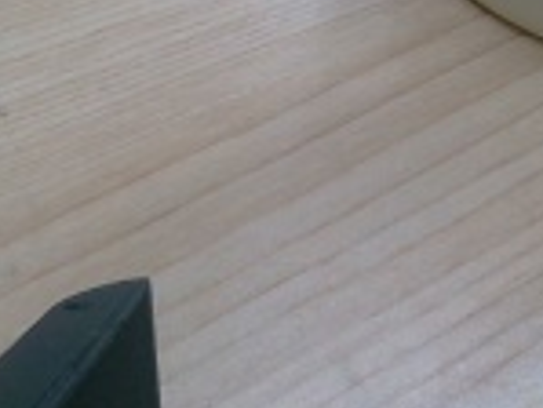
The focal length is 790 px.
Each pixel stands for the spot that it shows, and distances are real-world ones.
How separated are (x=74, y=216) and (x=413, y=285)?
7.0cm

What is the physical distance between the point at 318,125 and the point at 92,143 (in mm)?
49

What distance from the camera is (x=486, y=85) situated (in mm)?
183

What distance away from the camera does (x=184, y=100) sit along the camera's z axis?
18.3 cm

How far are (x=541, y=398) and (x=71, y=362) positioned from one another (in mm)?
91

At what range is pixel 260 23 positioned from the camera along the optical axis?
0.20 metres

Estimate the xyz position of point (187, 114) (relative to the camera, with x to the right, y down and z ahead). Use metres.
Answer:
(-0.018, -0.019, 0.180)

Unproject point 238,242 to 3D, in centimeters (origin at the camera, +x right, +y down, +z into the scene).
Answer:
(-0.6, 0.8, 16.0)

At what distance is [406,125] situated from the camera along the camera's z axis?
0.579ft

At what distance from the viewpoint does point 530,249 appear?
0.16m

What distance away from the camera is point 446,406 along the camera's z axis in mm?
137

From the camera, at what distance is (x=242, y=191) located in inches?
6.58

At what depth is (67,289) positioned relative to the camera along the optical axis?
15.5 cm

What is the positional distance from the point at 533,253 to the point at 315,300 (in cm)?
4.5

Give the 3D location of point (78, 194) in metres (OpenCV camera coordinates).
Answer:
(-0.039, -0.001, 0.168)

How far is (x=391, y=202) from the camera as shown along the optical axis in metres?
0.16
